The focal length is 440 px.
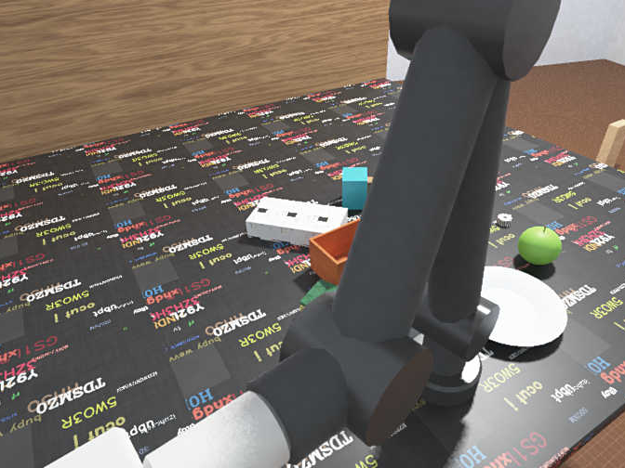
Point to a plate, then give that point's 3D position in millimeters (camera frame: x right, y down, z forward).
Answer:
[523, 307], at (309, 108, 643)

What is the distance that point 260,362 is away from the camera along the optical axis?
58.7 centimetres

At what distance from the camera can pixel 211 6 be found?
3.848ft

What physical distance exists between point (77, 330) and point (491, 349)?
22.98 inches

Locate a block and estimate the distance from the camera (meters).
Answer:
(354, 188), 0.852 meters

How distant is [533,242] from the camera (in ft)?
2.28

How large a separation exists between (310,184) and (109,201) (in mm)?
426

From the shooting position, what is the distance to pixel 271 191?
949 millimetres

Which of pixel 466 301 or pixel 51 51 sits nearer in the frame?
pixel 466 301

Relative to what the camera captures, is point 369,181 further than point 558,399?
Yes

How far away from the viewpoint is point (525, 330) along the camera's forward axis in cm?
60.9

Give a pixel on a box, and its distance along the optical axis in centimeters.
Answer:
(293, 221), 78.8 centimeters

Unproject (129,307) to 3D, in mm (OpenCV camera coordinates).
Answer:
(-279, 113, 679)

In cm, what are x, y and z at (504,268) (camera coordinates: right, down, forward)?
(30.3, 5.5, 69.2)

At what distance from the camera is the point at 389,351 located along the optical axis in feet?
0.87

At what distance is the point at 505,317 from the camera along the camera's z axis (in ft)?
2.07

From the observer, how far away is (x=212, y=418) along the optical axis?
0.805ft

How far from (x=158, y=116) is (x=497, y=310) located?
107.6 centimetres

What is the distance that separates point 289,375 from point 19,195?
0.96 meters

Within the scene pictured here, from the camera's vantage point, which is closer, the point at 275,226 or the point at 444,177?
the point at 444,177
